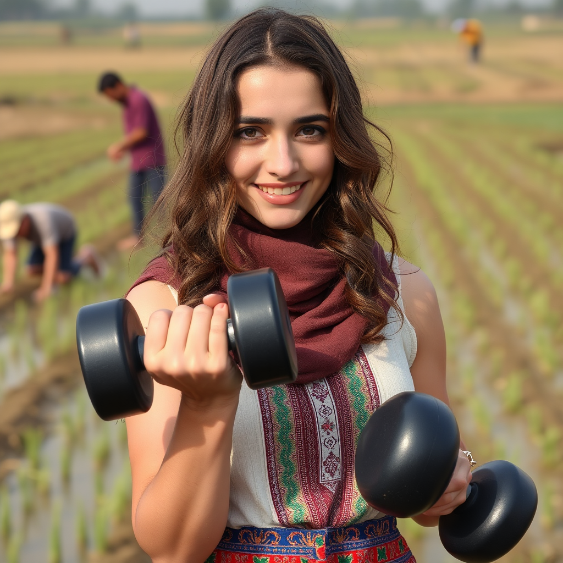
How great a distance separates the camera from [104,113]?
84.1ft

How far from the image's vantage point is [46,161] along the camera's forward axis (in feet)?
51.1

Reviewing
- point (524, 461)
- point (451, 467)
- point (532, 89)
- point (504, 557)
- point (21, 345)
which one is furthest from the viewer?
point (532, 89)

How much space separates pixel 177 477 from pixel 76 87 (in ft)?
109

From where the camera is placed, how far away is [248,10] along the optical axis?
1.86 meters

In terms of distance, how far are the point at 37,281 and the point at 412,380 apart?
22.0ft

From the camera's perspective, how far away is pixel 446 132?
19.3 m

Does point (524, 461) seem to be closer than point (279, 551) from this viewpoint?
No

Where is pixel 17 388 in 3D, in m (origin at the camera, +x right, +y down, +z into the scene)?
(-1.78, 0.72, 5.32)

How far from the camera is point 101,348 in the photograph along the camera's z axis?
134 centimetres

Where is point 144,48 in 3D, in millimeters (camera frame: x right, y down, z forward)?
(-9906, -16854, 56938)

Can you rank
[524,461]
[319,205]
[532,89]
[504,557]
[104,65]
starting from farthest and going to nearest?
[104,65] > [532,89] > [524,461] > [504,557] > [319,205]

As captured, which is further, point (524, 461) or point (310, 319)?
point (524, 461)

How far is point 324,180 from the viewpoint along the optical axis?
162 cm

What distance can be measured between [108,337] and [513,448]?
3704 millimetres

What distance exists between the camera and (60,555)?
3.54 meters

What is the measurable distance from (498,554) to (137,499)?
2.45ft

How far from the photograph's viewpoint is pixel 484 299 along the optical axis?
280 inches

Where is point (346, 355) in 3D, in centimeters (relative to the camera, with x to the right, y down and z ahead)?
(13, 15, 158)

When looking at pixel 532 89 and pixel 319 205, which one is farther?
pixel 532 89

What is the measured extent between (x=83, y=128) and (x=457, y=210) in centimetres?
1573

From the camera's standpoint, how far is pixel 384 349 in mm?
1653

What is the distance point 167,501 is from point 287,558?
0.28m
